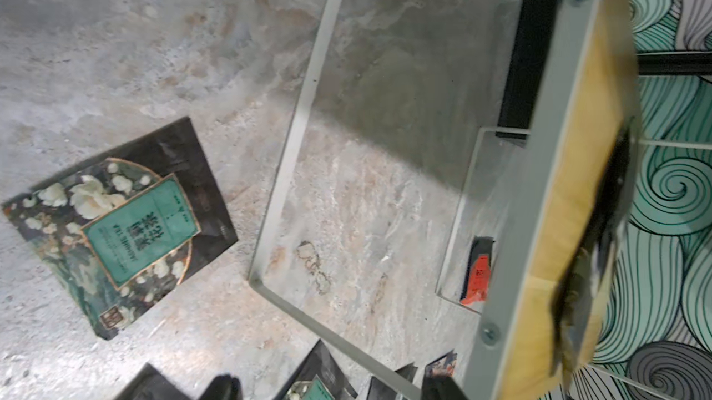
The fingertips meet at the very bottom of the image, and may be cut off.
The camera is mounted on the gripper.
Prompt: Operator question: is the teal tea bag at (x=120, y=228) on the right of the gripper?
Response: No

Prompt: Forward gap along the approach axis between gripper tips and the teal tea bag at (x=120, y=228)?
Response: 0.094 m

